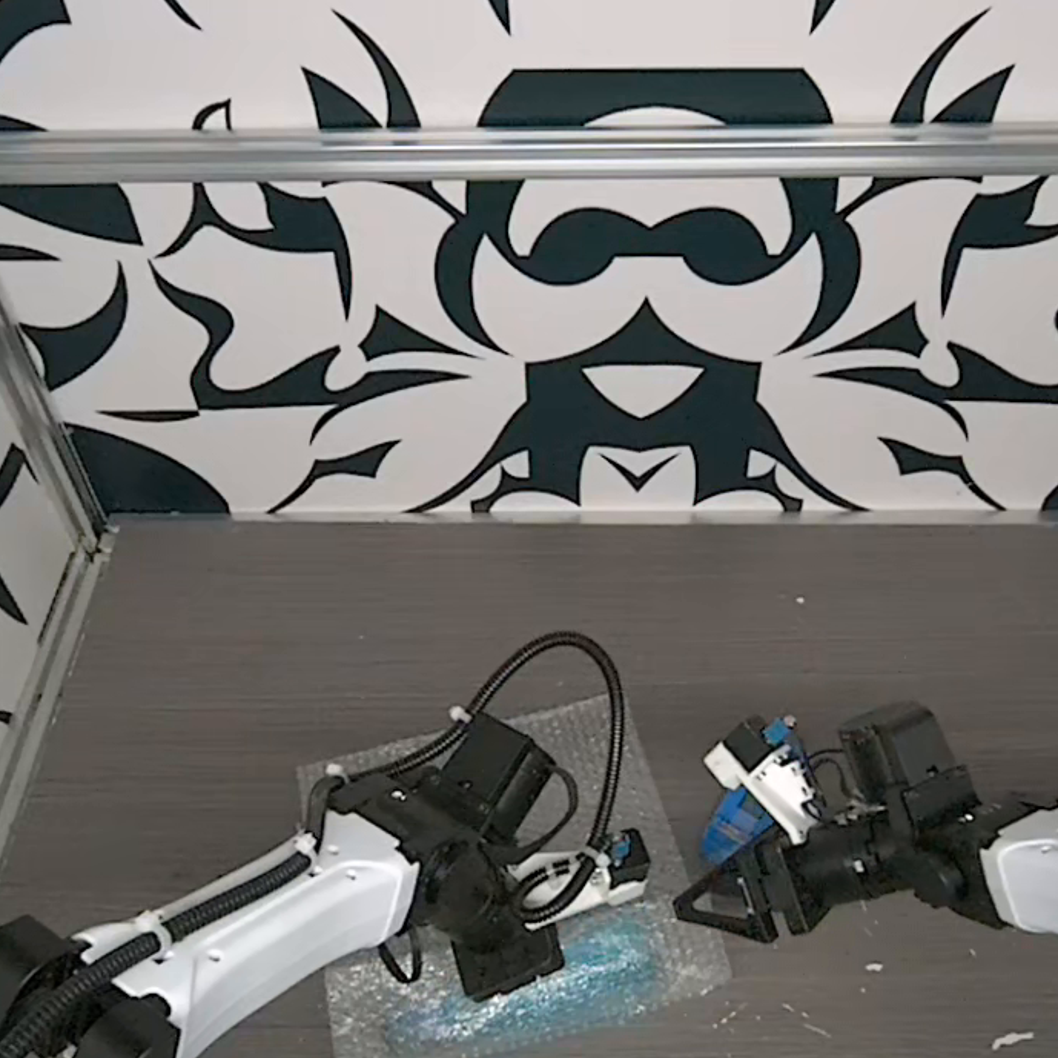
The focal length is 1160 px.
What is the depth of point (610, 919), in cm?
85.8
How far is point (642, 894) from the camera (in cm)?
80.6
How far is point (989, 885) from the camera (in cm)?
67.2
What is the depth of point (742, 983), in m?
0.912
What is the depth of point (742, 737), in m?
0.825
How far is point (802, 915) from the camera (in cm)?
78.0
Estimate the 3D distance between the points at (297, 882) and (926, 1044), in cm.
55.1
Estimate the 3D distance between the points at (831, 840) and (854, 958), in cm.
17.6
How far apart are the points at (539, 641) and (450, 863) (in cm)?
17.1
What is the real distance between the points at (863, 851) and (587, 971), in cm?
22.6
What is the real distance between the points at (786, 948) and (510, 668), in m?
0.367
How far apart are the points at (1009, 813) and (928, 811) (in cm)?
6.1
